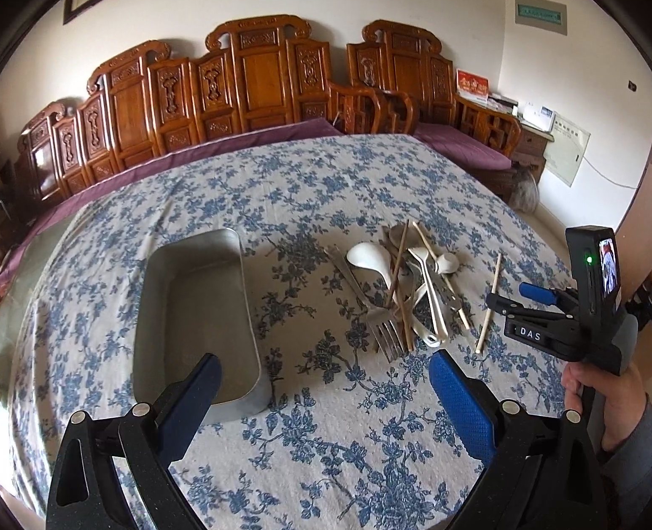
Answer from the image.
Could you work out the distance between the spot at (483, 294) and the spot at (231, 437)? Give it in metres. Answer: About 0.334 metres.
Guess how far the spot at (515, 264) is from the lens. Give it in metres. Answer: About 0.336 metres.
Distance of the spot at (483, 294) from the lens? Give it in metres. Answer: About 0.295 metres.
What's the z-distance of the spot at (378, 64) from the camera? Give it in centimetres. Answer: About 109.6 centimetres.
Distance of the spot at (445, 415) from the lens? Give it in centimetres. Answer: About 19.4 centimetres.
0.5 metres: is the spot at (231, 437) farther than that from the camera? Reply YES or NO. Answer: NO.
